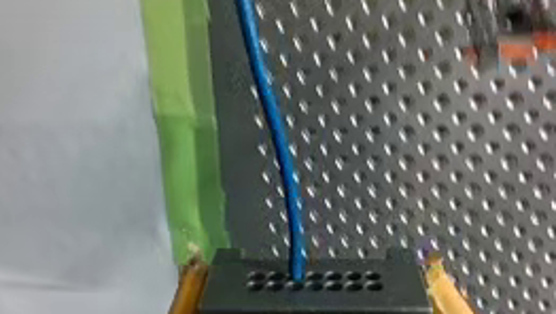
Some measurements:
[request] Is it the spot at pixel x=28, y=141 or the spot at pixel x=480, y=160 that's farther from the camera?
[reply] spot at pixel x=28, y=141
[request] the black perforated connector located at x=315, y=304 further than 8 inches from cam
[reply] no
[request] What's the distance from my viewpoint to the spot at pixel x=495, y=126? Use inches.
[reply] 14.7
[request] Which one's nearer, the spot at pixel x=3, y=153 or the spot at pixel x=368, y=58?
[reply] spot at pixel x=368, y=58
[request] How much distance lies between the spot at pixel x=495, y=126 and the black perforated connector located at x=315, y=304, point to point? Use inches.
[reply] 11.5
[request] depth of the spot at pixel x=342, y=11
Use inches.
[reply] 14.2
